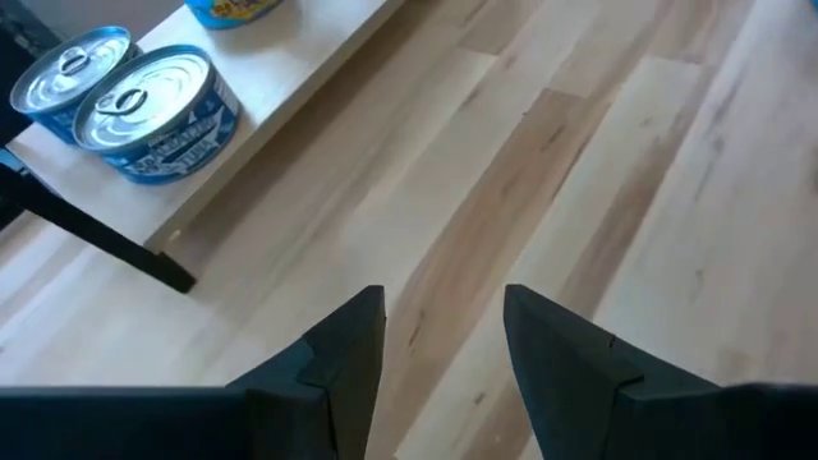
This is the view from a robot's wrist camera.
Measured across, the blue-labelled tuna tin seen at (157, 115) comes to 76 millimeters.
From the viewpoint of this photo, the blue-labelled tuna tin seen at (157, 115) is 220 millimeters away.
